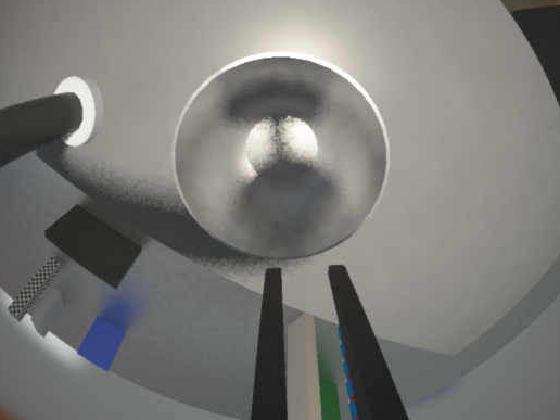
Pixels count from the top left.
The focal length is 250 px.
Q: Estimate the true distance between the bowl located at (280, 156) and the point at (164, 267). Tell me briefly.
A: 1483 millimeters
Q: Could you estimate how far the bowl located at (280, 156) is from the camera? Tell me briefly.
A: About 254 millimeters from the camera.
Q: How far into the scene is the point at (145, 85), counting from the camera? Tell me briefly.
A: Somewhere near 220 millimeters.
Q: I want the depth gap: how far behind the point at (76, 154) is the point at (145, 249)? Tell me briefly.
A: Close to 1137 millimeters.
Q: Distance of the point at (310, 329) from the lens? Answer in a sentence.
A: The point at (310, 329) sits about 1498 millimeters away.
